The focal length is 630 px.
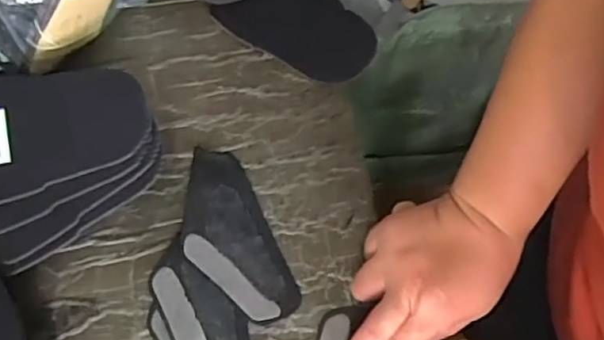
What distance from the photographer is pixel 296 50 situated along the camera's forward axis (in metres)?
0.521

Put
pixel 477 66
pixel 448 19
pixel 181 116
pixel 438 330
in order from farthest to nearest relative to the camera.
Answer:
pixel 477 66
pixel 448 19
pixel 181 116
pixel 438 330

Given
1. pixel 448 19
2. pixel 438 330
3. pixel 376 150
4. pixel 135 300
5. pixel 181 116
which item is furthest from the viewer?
pixel 376 150

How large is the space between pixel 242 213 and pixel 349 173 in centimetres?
9.0

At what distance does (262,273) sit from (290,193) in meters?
0.067

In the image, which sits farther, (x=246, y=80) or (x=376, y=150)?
(x=376, y=150)

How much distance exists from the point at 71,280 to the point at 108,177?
0.273 feet

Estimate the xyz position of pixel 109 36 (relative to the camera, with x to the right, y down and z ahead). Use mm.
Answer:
(-160, -111, 522)

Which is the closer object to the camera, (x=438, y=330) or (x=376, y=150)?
(x=438, y=330)

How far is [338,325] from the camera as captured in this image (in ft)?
1.477

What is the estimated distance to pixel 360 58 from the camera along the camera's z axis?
51.7 centimetres

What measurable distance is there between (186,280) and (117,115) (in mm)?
127

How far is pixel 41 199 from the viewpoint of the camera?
43.0 centimetres

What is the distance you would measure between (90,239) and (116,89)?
11.4 centimetres

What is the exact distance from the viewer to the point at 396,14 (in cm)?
65.6

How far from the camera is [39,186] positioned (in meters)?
0.429

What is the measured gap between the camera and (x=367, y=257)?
1.466 feet

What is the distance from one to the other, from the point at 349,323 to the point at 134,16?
30.8 cm

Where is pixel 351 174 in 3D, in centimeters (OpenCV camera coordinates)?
(3.9, 0.4, 49.3)

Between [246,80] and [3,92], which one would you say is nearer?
[3,92]

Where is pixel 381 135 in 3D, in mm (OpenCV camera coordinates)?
(102, -45, 811)

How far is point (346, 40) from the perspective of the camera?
525mm

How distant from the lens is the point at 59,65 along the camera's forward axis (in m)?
0.493
